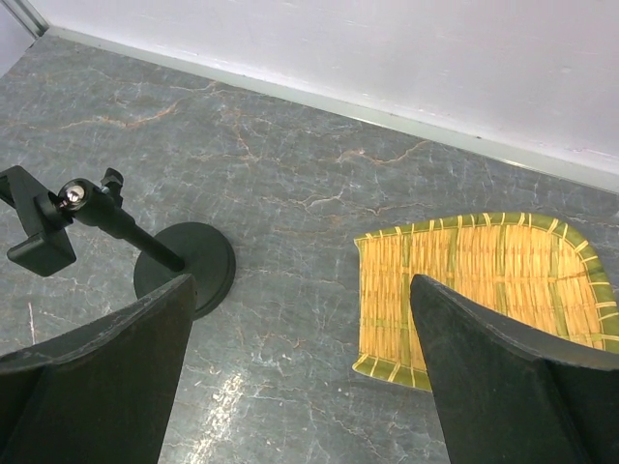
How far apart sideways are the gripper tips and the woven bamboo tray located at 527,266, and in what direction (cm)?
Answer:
right 20.7
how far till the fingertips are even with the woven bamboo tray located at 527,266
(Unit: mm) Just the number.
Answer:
120
